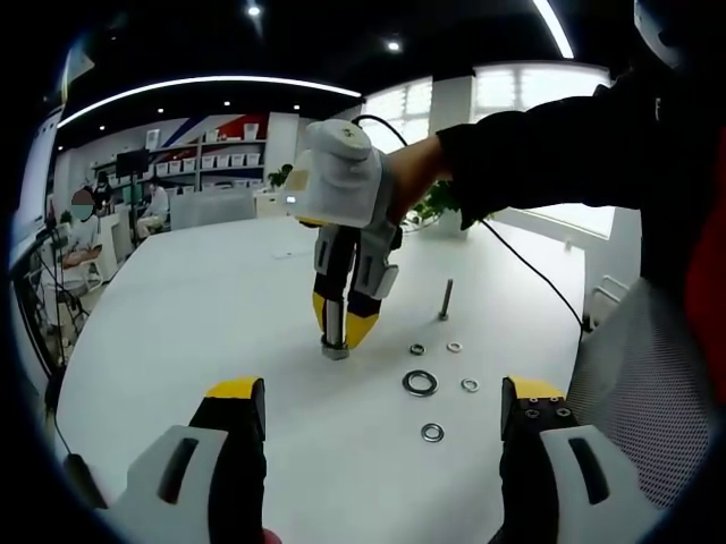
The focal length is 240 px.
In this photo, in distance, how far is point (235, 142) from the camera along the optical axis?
386.3cm

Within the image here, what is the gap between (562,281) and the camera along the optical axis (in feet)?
1.94

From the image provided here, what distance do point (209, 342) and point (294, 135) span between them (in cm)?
588.1

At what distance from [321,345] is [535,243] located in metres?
1.35

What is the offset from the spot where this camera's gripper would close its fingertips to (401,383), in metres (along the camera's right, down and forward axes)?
(0.019, 0.048, 0.108)

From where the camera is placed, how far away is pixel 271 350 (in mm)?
244

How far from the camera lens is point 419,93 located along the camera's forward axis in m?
2.85

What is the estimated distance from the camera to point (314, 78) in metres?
3.27

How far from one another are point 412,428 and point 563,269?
0.90 m

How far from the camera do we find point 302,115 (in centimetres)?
460.1

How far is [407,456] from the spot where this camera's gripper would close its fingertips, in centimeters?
8.8

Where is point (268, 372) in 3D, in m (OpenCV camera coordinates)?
(-0.112, 0.097, 0.212)

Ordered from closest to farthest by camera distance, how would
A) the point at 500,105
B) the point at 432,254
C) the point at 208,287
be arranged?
the point at 208,287 < the point at 432,254 < the point at 500,105

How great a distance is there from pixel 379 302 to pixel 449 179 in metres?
0.14

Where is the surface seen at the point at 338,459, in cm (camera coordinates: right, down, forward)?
(-2.9, 13.6, 13.9)

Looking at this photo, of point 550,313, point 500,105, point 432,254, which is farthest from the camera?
point 500,105

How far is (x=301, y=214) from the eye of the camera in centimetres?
15.2

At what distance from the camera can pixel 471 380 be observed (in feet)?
0.76

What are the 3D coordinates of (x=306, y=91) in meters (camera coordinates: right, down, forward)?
(-1.511, -3.935, 3.796)

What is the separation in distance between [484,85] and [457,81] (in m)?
0.41

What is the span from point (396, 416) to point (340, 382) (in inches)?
2.54

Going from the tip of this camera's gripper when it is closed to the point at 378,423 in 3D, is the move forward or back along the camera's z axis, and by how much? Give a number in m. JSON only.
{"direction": "forward", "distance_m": 0.061}

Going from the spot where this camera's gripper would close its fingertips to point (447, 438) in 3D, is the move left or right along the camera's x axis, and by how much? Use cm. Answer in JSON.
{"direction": "right", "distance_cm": 5.5}

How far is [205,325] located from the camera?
259mm

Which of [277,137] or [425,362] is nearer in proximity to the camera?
[425,362]

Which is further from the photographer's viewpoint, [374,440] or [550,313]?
[550,313]

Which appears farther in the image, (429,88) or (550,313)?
(429,88)
